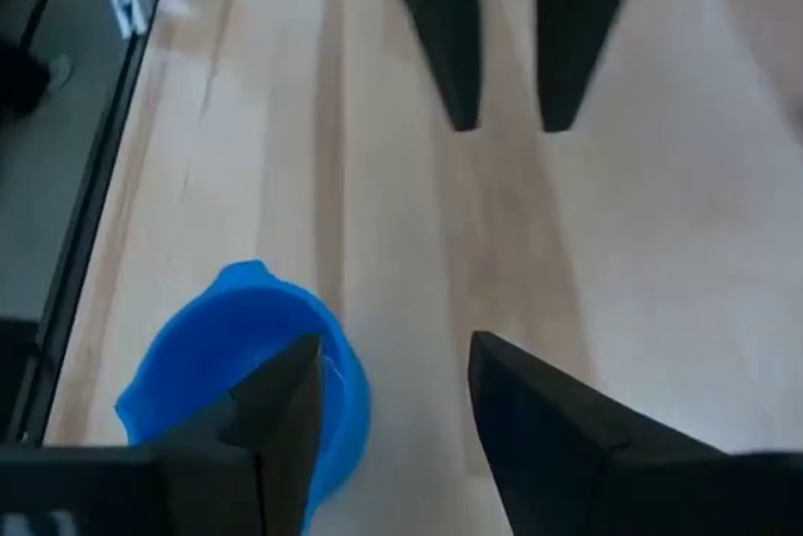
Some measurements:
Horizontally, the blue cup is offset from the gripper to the left.
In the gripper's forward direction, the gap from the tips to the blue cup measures 5.6 cm.
